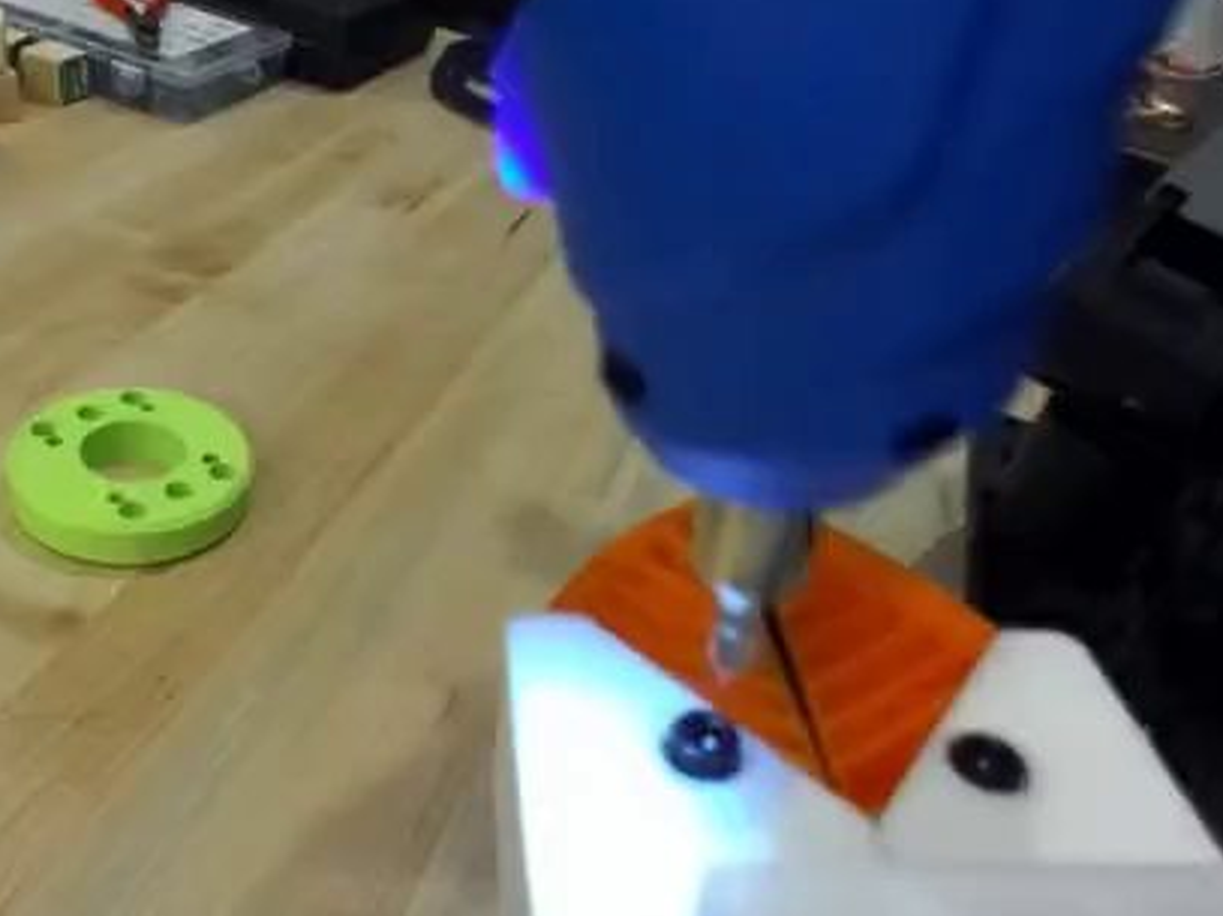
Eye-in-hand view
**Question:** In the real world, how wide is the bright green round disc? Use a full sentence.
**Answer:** A gripper closing on the bright green round disc needs an opening of about 8.4 cm.

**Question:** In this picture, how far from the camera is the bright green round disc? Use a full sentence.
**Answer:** The distance between the lens and the bright green round disc is 42.2 cm.

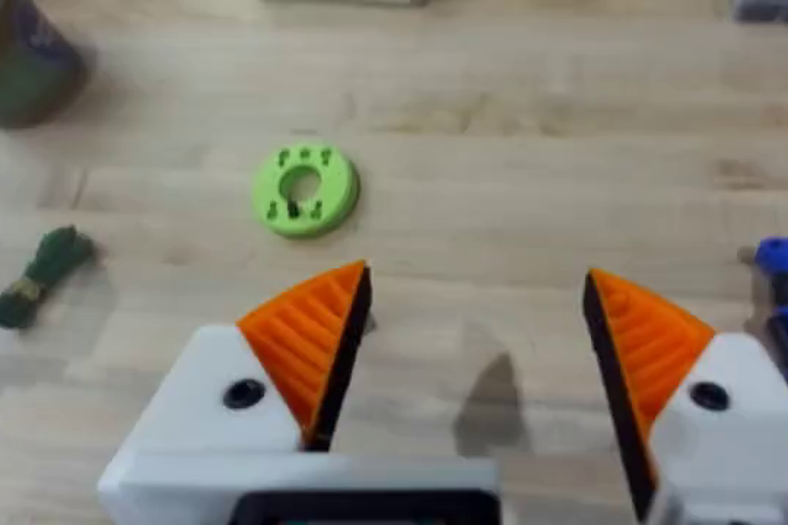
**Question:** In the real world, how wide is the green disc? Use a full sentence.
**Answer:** A gripper closing on the green disc needs an opening of about 9.0 cm.

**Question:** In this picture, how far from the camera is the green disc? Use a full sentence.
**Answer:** The distance between the lens and the green disc is 43.6 cm.

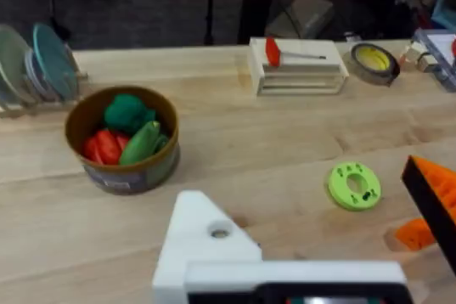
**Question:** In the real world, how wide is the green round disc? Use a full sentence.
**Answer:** A gripper closing on the green round disc needs an opening of about 9.0 cm.

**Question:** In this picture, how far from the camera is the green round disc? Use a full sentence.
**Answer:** The distance between the lens and the green round disc is 50.2 cm.

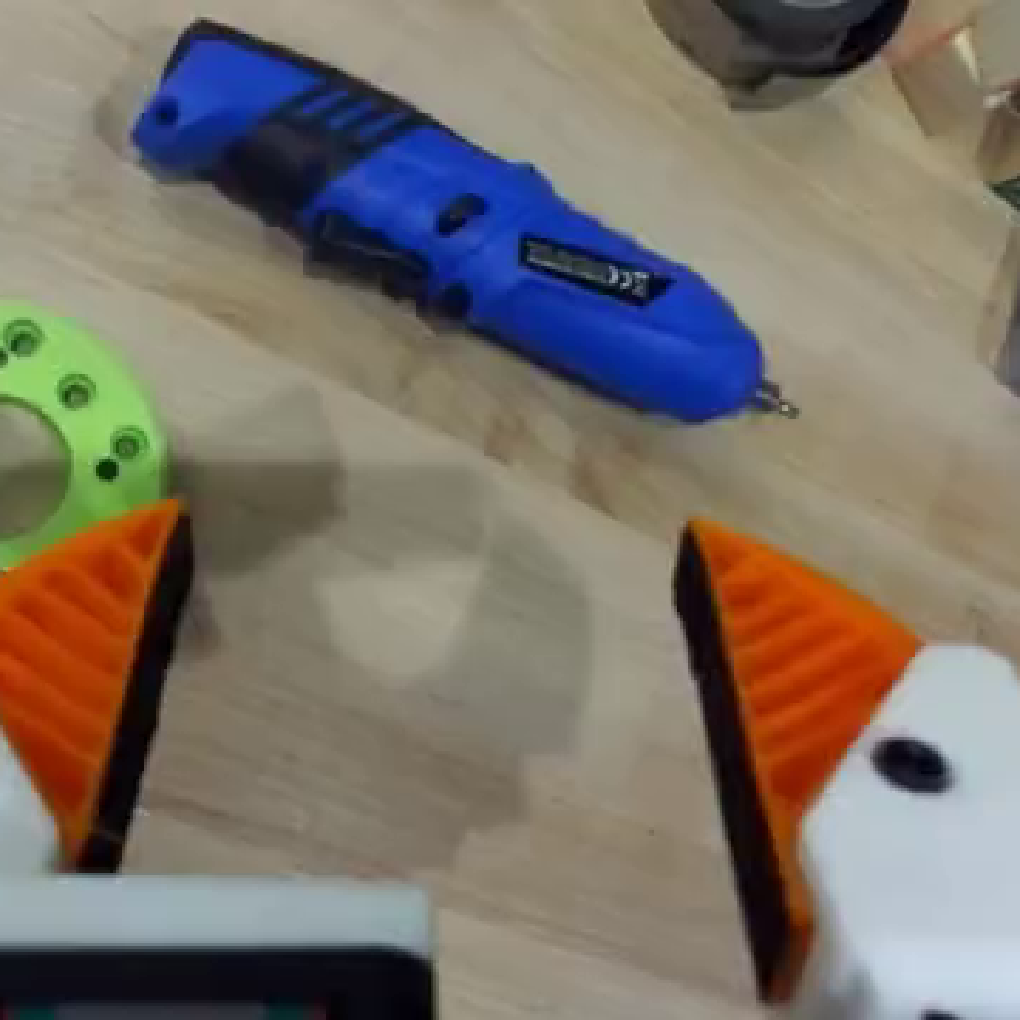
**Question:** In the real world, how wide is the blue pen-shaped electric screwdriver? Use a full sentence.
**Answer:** A gripper closing on the blue pen-shaped electric screwdriver needs an opening of about 4.7 cm.

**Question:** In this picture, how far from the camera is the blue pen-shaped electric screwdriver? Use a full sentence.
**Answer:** The distance between the lens and the blue pen-shaped electric screwdriver is 28.9 cm.

